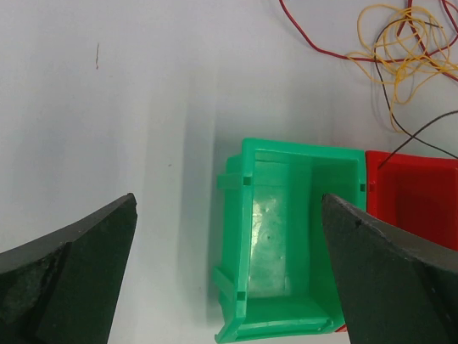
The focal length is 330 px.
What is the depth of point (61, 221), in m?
0.291
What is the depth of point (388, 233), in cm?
9.6
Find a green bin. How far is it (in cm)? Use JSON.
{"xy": [274, 276], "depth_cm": 34.6}
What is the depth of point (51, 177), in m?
0.291
